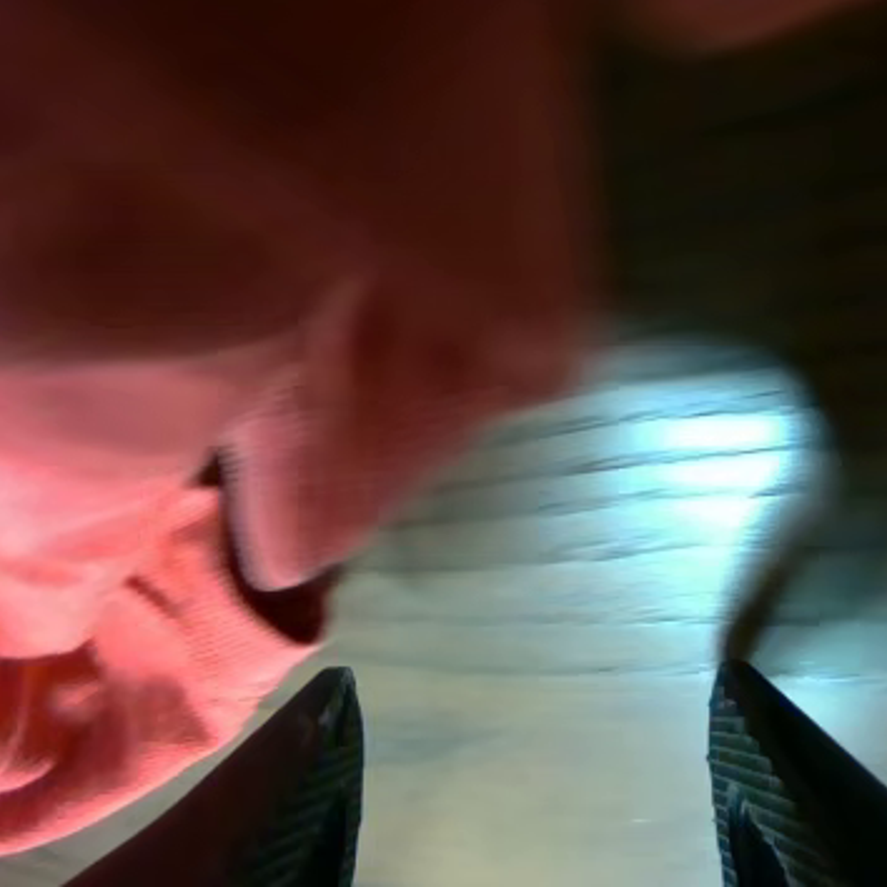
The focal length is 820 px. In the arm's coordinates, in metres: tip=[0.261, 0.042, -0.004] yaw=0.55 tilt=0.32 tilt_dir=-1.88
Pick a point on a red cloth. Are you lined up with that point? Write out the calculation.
Red cloth: at (234, 224)
Where the gripper would land: (552, 654)
Offset right in the image ≈ -0.024 m
Offset up in the image ≈ 0.060 m
Image right, in the arm's axes = (cos(yaw), sin(yaw)) = (cos(0.55), sin(0.55)) = (0.853, 0.523)
Image up, in the arm's axes = (-sin(yaw), cos(yaw)) = (-0.523, 0.853)
Move = offset right * image right + offset up * image up = -0.024 * (0.853, 0.523) + 0.060 * (-0.523, 0.853) = (-0.052, 0.039) m
Goal = tip + move = (0.261, 0.042) + (-0.052, 0.039) = (0.209, 0.081) m
Length of the move = sqrt((-0.052)^2 + 0.039^2) = 0.065 m
Lined up (within 0.02 m)? 0.065 >= 0.02, so no
